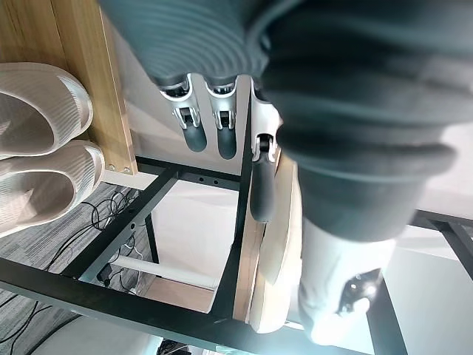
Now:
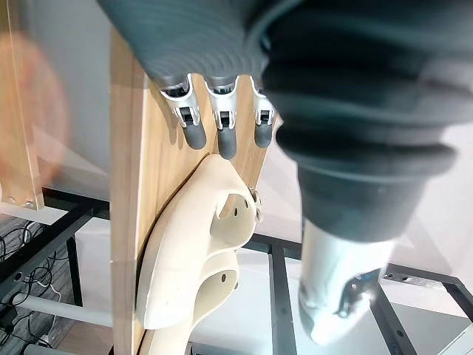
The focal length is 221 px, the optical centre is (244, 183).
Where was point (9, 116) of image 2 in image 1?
[106, 88]
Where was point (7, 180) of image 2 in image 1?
[107, 149]
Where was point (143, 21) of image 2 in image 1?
on the gripper
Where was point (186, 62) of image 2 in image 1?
on the gripper
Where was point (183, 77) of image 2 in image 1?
on the gripper
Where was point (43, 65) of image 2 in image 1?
hidden
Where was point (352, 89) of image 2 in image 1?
on the gripper
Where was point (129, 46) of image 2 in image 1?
on the gripper
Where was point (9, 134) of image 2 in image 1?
[107, 106]
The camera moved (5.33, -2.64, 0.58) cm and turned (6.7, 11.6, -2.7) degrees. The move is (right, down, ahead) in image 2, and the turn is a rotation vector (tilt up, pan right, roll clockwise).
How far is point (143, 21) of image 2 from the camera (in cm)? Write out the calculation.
Same point in image 1: it moves with the camera, so can't triangulate
Depth by eye ≈ 5.7 cm
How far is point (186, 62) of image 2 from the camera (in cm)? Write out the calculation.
Same point in image 1: it moves with the camera, so can't triangulate
Depth by eye ≈ 7.0 cm
